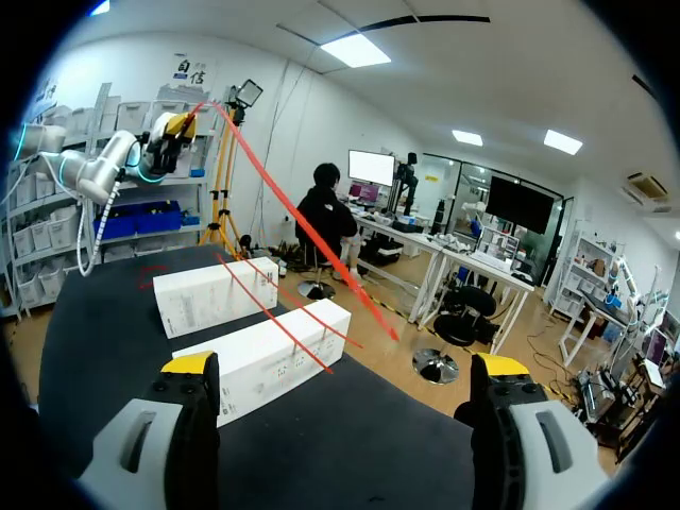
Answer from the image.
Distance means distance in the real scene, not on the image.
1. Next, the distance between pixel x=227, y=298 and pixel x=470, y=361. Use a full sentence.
The Euclidean distance from pixel x=227, y=298 to pixel x=470, y=361 measures 184cm.
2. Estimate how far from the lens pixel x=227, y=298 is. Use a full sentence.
The distance from the camera to pixel x=227, y=298 is 41cm.
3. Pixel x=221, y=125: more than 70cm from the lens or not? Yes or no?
yes
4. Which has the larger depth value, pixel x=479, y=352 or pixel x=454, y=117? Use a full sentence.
In this photo, of pixel x=479, y=352 and pixel x=454, y=117, the more distant one is pixel x=454, y=117.
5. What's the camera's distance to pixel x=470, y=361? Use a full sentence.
From where the picture was taken, pixel x=470, y=361 is about 150cm away.
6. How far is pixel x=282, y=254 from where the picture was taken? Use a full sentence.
In this image, the depth of pixel x=282, y=254 is roughly 275cm.
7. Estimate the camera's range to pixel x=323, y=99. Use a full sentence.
The distance from the camera to pixel x=323, y=99 is 266cm.
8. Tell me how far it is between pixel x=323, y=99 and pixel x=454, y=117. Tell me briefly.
Straight-line distance, pixel x=323, y=99 to pixel x=454, y=117: 217cm.
